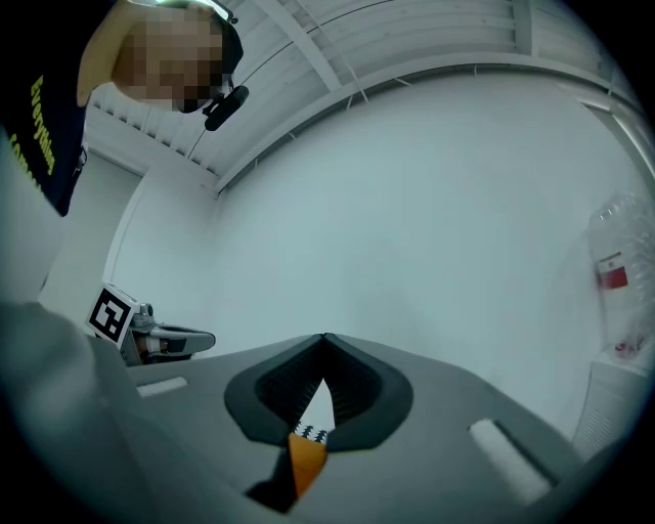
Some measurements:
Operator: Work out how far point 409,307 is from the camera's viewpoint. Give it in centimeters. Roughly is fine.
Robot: 45 cm.
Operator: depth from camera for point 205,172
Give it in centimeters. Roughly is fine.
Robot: 153 cm.
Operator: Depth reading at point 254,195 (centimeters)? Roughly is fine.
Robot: 123 cm.
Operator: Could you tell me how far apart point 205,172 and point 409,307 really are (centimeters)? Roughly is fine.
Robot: 250 cm.
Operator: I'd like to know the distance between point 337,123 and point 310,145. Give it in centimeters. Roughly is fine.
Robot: 27 cm.
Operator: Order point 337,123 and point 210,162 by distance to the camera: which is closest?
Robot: Point 337,123.
